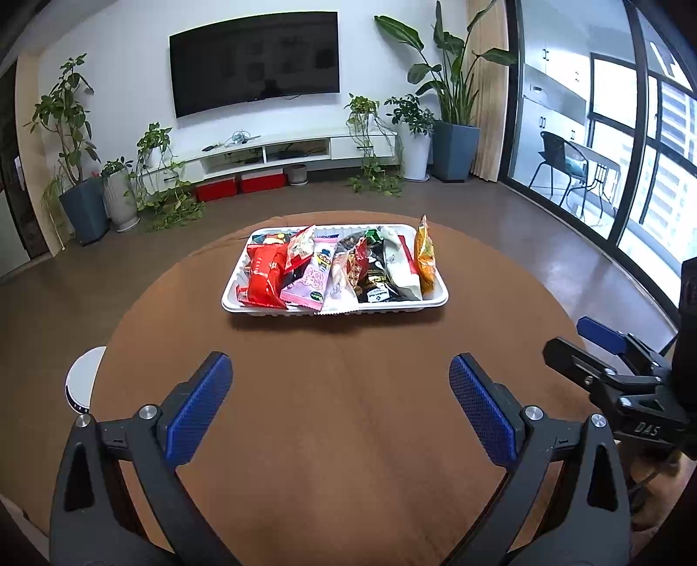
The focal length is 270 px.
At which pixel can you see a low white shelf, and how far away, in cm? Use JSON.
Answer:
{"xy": [279, 153], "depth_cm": 214.3}

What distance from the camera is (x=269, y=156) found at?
2.101m

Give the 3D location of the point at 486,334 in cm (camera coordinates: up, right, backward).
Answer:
(-7.8, 21.3, -34.7)

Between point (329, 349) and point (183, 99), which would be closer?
point (329, 349)

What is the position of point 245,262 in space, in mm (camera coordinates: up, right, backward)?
(31, -155, -423)

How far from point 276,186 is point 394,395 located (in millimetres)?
2242

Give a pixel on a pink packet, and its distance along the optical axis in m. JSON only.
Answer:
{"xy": [310, 281], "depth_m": 0.385}

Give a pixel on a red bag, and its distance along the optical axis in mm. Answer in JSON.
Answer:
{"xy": [264, 274], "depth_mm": 373}

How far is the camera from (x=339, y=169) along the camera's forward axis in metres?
2.403

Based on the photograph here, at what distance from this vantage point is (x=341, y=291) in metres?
0.383

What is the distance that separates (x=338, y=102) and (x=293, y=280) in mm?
2340

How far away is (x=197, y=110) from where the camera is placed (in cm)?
173.6

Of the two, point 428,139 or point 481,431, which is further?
point 428,139

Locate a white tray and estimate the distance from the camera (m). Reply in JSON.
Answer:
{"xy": [436, 301], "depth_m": 0.357}

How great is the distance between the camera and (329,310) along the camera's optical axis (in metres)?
0.361

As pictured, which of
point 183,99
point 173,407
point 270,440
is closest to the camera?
point 173,407

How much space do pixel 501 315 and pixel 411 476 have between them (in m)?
0.282

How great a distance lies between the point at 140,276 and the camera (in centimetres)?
133.5

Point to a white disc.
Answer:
(83, 379)

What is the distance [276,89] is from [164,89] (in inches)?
40.89

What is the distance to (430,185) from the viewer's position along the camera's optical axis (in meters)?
2.304

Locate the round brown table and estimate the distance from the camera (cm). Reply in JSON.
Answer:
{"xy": [340, 436], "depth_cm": 25.1}

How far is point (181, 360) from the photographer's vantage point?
321mm
